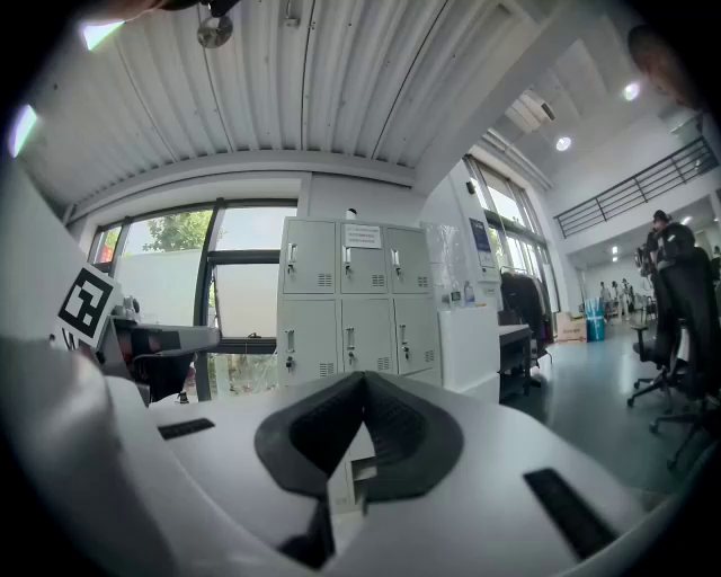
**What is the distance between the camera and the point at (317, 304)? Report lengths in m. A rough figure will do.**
It's about 0.8 meters away.

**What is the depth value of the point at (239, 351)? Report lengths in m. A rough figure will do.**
Roughly 1.3 meters from the viewpoint.

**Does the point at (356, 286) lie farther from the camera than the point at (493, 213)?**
No

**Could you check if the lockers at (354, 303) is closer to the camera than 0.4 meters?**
No

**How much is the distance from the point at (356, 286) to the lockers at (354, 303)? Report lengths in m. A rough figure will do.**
roughly 0.1 meters

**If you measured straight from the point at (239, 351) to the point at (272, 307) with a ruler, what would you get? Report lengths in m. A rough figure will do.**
The distance is about 0.5 meters.

